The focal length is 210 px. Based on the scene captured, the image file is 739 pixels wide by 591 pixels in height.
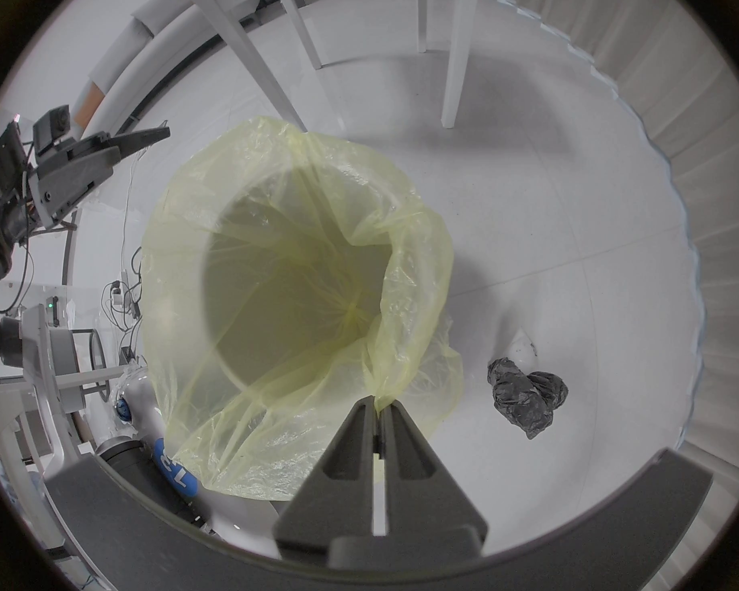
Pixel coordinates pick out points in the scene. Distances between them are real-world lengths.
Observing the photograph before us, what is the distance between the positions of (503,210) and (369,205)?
35.7 centimetres

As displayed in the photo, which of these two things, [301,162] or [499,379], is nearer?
[301,162]

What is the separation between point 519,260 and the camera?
0.34m

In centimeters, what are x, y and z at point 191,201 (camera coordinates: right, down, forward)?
(-16.3, -8.5, 14.4)

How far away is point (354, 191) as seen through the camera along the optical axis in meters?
0.14

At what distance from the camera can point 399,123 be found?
1.291ft

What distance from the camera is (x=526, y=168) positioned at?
341 millimetres

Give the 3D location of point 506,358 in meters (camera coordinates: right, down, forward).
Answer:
(0.233, 0.110, 0.308)

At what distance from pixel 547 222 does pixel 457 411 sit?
0.43 meters

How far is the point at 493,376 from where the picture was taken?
1.038ft

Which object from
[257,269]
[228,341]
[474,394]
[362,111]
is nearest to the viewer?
[228,341]

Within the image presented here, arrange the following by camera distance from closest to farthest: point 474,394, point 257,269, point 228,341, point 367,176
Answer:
point 367,176, point 228,341, point 257,269, point 474,394

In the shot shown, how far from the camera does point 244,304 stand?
0.19 meters

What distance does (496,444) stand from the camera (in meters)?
0.34

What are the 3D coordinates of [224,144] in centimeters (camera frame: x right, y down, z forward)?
(-12.3, -12.7, 12.9)

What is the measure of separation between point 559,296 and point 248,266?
1.722 ft

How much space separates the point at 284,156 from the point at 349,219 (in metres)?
0.07

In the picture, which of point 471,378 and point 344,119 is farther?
point 344,119

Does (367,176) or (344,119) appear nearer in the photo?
(367,176)

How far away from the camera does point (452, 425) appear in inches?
14.11

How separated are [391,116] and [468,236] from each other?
0.34 m

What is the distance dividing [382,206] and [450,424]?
419 mm

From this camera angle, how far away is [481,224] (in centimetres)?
36.0
